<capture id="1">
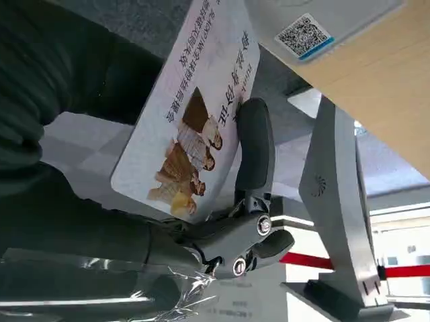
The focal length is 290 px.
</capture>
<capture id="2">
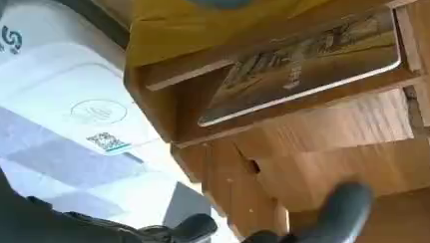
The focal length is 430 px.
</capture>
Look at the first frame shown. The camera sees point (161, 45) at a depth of 119.8 cm.
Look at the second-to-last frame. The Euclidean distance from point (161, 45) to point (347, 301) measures 119.6 cm.
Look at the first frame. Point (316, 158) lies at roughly 124.2 cm from the camera.
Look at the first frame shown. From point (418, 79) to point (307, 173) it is 107.9 cm.
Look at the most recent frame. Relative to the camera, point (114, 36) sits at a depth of 22.0 cm.
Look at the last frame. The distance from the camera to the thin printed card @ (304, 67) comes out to 11.8 cm.
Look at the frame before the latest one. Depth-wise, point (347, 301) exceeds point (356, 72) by 74.8 cm.
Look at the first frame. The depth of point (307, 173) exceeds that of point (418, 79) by 104.2 cm.
